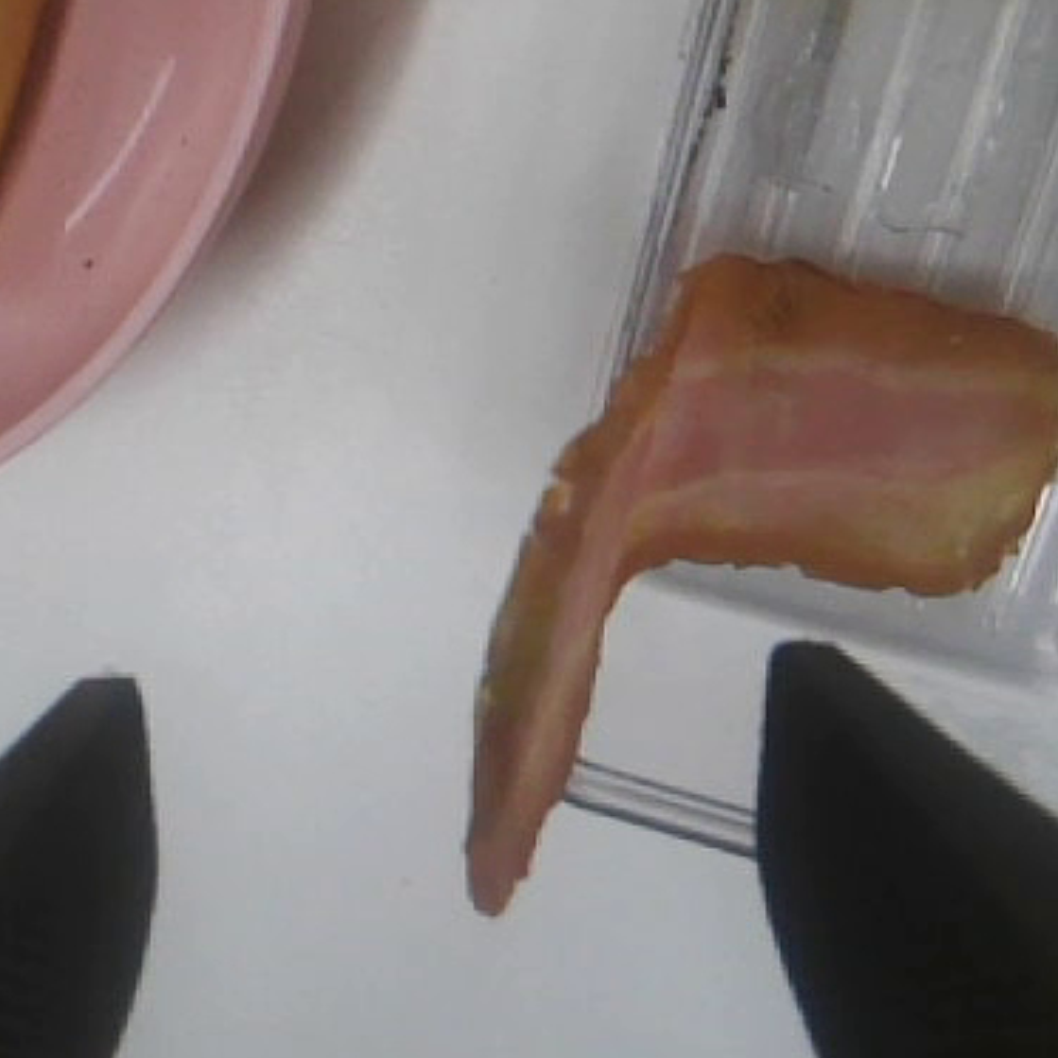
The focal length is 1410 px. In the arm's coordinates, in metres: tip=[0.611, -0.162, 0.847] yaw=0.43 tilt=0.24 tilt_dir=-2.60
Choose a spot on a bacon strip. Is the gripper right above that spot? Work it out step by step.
Bacon strip: pixel (855, 432)
Where the gripper would land: (571, 363)
Error right in the image ≈ 0.040 m
Error up in the image ≈ -0.002 m
Image right, in the arm's axes = (cos(yaw), sin(yaw)) = (cos(0.43), sin(0.43)) = (0.909, 0.417)
Image up, in the arm's axes = (-sin(yaw), cos(yaw)) = (-0.417, 0.909)
Move = error right · image right + error up · image up = 0.040 · (0.909, 0.417) + (-0.002) · (-0.417, 0.909) = (0.037, 0.015) m
New position = tip + move = (0.611, -0.162) + (0.037, 0.015) = (0.648, -0.147) m
Length of the move = √(0.037² + 0.015²) = 0.040 m
Lined up (within 0.02 m)? 0.040 ≥ 0.02, so no
